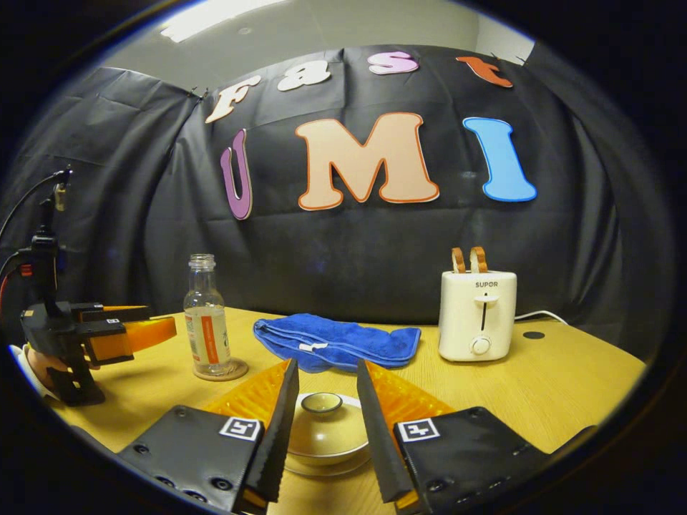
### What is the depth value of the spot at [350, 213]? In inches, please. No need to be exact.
approx. 25 in

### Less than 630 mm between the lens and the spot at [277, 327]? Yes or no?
yes

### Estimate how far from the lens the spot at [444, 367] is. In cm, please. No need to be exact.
approx. 35 cm

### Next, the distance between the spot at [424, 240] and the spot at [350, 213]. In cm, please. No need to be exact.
approx. 22 cm

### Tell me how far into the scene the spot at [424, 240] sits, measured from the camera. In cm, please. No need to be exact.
approx. 59 cm

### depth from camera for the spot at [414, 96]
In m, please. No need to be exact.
approx. 0.58 m

